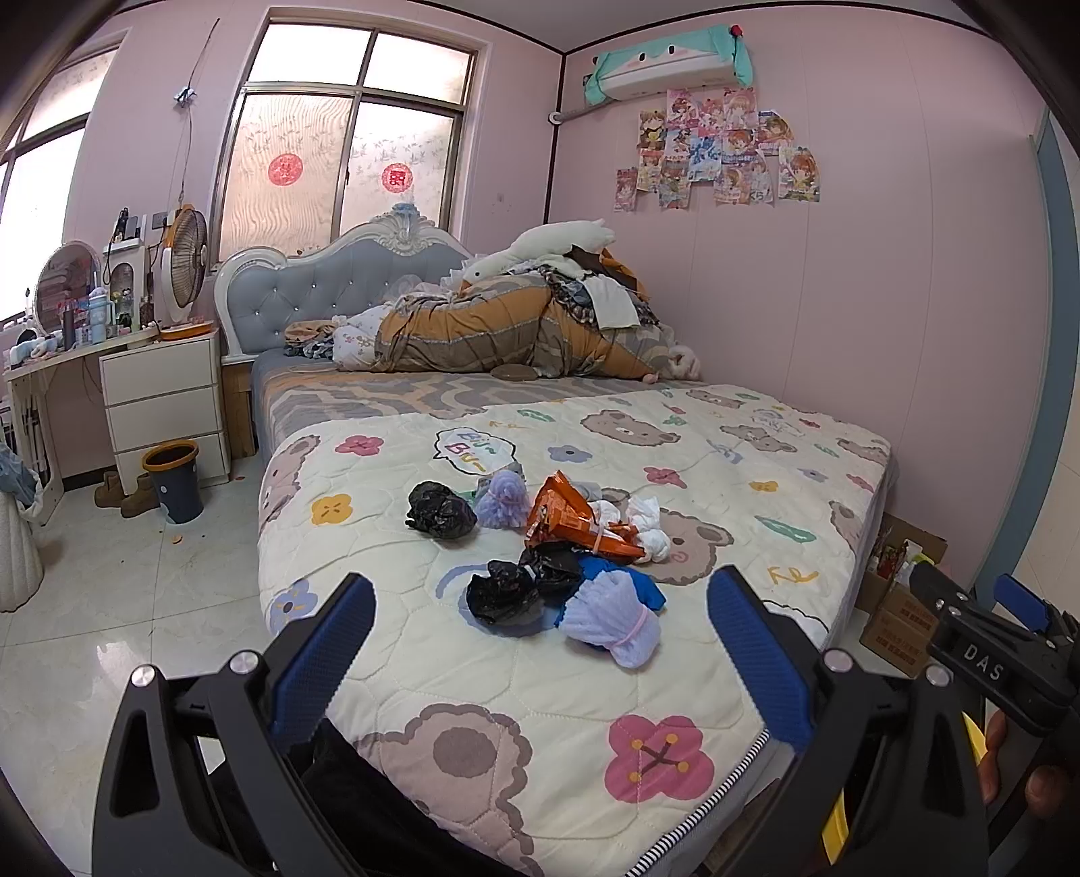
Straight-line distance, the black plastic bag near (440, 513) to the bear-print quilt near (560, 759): 10.9 inches.
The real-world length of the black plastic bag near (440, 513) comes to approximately 3.1 inches.
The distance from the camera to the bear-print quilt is 8.8 inches.
